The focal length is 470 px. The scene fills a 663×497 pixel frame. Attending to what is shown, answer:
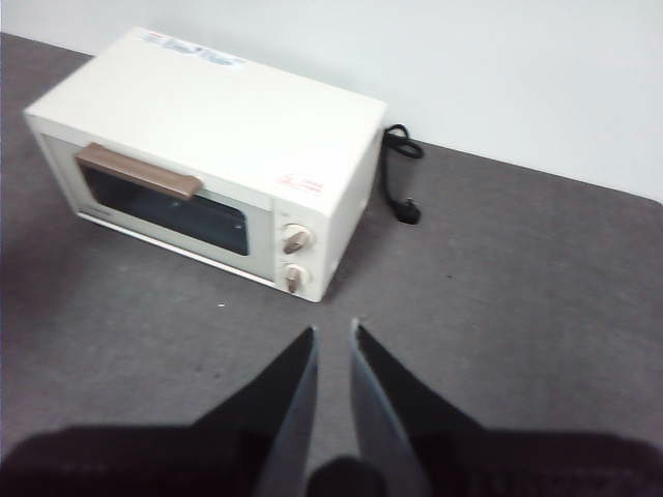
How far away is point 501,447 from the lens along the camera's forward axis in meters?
0.056

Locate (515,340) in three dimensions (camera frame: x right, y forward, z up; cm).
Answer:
(23.5, 62.8, -12.5)

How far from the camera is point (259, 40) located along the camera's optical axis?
31.33 inches

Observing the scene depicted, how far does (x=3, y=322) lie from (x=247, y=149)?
0.369 m

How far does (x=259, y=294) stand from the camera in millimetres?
629

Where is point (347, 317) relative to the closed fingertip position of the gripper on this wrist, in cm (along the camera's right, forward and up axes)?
(1.0, 48.9, -6.9)

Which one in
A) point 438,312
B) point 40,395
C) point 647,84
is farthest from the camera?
point 647,84

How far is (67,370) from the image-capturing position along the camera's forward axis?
53.8 cm

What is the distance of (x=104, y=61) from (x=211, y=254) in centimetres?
26.6

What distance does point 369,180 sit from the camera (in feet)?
2.176

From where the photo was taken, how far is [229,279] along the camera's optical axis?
0.638 m

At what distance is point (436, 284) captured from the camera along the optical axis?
0.671 meters

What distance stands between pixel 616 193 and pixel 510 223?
9.36 inches

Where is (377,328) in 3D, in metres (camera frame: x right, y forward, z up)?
(0.050, 0.616, -0.109)

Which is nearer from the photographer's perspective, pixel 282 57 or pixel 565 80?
pixel 565 80

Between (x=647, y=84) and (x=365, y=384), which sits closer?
(x=365, y=384)

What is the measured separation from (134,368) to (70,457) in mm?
551

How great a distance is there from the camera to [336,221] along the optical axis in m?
0.496

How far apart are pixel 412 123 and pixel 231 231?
451 millimetres

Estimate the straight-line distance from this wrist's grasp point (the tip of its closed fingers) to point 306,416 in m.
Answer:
0.032

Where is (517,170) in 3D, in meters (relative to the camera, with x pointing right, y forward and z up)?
(0.322, 0.849, 0.139)

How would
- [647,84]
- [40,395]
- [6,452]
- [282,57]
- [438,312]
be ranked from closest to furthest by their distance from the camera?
[6,452]
[40,395]
[438,312]
[647,84]
[282,57]

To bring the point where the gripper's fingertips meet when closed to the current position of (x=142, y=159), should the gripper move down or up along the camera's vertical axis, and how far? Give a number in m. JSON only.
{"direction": "up", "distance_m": 0.118}

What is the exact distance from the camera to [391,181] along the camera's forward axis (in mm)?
795

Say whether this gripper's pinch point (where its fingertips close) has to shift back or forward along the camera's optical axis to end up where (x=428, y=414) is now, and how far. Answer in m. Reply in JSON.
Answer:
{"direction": "back", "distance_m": 0.050}

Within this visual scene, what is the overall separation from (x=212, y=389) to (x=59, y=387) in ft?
0.550

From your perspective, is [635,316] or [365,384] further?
[635,316]
